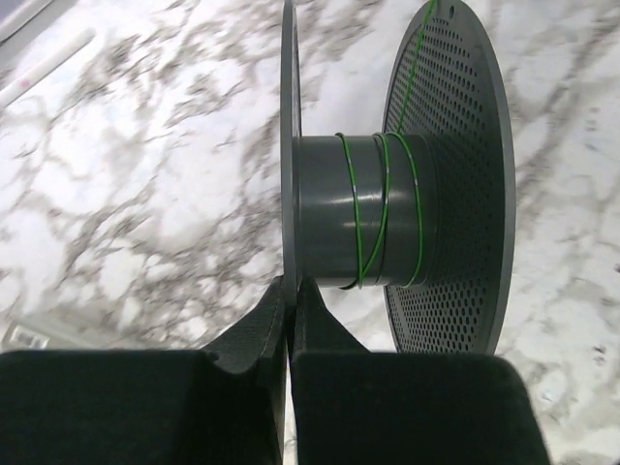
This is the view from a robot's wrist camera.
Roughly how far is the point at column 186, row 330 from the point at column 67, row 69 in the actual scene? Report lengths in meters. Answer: 0.303 meters
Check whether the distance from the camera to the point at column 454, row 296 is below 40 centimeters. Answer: yep
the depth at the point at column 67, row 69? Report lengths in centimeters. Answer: 39.7 centimeters
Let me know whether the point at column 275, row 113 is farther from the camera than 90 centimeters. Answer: nope
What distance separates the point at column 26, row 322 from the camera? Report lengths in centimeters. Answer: 34.1 centimeters
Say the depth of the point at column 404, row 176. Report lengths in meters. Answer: 0.166 meters
